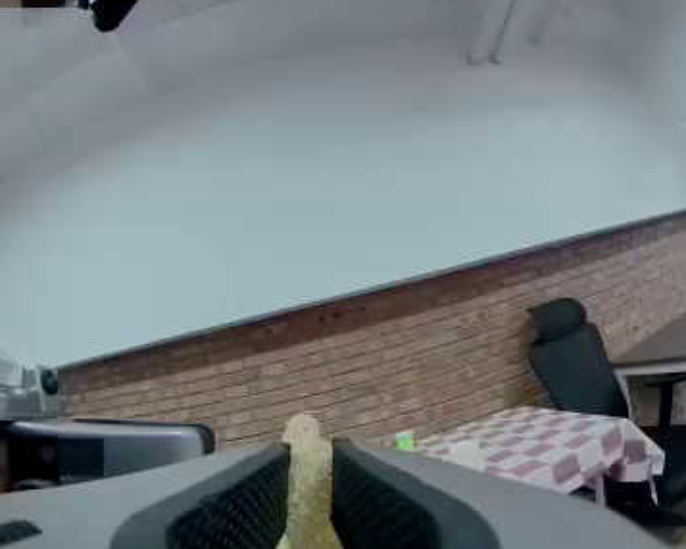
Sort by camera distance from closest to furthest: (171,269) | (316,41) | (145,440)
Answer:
(145,440) < (171,269) < (316,41)

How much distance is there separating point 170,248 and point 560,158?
7.340 ft

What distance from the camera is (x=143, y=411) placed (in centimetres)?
113.8

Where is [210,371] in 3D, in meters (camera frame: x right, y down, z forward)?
(-0.617, 0.453, 1.223)

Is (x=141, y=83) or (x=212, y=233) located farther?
(x=141, y=83)

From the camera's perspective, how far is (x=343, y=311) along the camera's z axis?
133.7 cm

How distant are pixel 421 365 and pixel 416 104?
1457 mm

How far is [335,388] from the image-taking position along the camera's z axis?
47.89 inches

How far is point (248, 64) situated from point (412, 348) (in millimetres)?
2064

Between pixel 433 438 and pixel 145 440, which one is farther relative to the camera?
pixel 433 438

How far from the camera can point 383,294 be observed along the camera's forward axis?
1369mm

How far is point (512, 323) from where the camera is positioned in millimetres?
1335

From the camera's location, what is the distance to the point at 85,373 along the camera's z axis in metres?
1.18

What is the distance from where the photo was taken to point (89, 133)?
1.53 m

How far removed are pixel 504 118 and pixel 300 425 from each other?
2.10 metres

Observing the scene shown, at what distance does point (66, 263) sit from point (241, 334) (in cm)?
112.6

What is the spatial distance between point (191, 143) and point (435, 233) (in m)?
1.40

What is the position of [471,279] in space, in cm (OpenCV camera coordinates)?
(64.0, 1.8, 140.7)

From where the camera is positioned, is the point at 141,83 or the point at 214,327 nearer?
the point at 214,327

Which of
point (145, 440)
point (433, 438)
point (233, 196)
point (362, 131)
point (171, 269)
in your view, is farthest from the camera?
point (362, 131)

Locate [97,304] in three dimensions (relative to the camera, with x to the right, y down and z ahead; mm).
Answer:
(-1226, 129, 1153)

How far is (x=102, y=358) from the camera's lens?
3.692ft

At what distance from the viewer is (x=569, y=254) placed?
1.48m
